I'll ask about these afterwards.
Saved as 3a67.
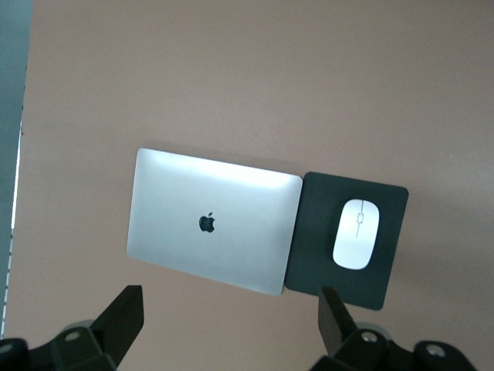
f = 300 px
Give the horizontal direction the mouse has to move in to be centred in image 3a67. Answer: left
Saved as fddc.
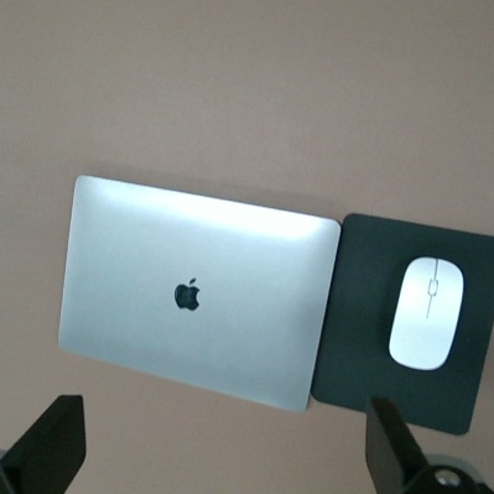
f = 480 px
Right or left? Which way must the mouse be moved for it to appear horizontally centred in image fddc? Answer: left
